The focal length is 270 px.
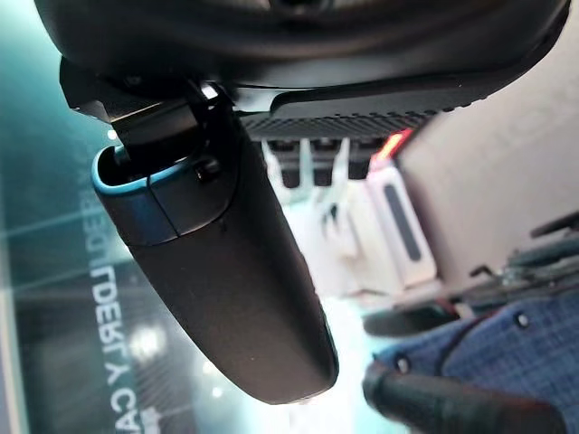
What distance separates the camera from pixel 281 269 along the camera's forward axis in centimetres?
6.6

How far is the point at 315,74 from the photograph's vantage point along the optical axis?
0.160 feet

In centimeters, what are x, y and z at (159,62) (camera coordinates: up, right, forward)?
(2.7, -2.2, 4.6)

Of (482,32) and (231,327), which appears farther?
(231,327)

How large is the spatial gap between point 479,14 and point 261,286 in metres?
0.063

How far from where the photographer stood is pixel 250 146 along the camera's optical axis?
6.2cm

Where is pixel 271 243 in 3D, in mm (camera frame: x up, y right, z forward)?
(-4, -4, 64)

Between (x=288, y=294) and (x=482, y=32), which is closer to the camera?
(x=482, y=32)

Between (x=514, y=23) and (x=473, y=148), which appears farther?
(x=473, y=148)

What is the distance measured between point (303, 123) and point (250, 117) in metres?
0.014

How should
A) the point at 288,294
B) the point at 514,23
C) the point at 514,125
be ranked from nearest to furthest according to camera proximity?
the point at 514,23, the point at 288,294, the point at 514,125

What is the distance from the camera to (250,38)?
0.138 ft

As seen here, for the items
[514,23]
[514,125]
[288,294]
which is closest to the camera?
[514,23]

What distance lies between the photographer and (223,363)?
73mm

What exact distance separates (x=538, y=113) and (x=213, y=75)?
0.937 metres

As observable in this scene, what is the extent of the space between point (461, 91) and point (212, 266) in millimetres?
63

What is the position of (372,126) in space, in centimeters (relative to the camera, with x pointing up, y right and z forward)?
(2.7, 2.3, 7.5)

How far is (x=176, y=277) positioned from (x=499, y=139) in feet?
3.356

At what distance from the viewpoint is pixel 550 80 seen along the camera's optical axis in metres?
0.634

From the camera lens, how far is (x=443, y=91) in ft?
0.175

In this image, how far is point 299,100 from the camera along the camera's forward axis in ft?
0.187

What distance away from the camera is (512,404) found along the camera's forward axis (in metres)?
0.118

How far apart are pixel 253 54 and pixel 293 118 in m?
0.024
